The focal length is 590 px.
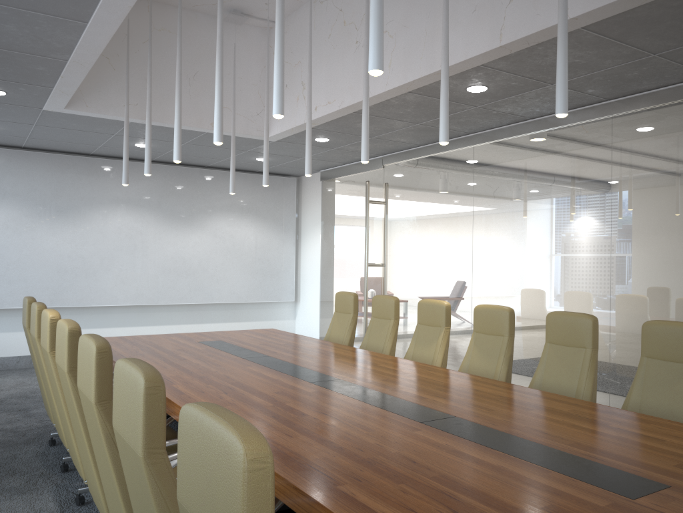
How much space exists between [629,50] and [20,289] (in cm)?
887

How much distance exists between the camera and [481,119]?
7118mm

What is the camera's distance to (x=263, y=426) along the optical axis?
3103 mm

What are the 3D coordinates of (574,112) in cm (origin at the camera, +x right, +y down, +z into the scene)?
(259, -160, 657)

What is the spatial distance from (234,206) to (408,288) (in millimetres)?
3998

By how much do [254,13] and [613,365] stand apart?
6053 mm

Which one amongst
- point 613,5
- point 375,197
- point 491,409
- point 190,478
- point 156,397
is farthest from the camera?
point 375,197

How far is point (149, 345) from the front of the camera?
6015 millimetres

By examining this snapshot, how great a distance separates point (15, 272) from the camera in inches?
363

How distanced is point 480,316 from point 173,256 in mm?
6751

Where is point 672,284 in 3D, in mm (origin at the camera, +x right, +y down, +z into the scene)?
(3165, 271, 5653)

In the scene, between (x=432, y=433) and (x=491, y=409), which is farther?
(x=491, y=409)

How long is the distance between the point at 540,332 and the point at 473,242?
1.54 meters

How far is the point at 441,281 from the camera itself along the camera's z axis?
8.39m

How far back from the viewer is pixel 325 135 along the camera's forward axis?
8.15m

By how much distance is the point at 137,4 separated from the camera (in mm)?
7304

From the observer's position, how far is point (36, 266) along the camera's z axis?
369 inches

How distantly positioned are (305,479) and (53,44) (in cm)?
422

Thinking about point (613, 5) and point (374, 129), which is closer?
point (613, 5)

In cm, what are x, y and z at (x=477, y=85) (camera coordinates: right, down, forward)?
(132, -166, 574)

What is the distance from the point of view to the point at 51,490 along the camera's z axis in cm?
449

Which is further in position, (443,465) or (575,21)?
(575,21)

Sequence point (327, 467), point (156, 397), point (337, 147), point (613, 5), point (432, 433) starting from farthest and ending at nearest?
1. point (337, 147)
2. point (613, 5)
3. point (432, 433)
4. point (327, 467)
5. point (156, 397)
